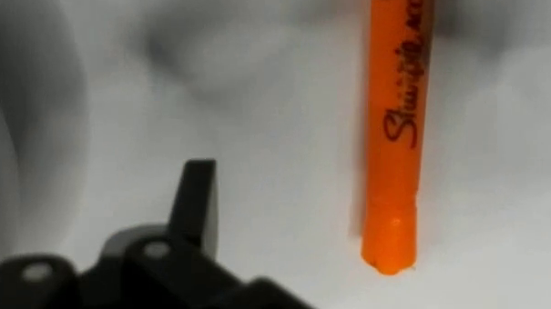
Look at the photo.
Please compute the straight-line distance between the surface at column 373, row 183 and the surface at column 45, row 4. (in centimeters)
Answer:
11.3 centimeters
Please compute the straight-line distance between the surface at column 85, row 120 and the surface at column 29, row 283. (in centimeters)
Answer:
11.3 centimeters
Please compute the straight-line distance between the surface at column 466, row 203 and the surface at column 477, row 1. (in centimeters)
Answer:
6.9 centimeters
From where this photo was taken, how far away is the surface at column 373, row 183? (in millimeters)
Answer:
209 millimeters
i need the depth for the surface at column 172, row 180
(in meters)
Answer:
0.222 meters
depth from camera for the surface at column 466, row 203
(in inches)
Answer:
8.8 inches
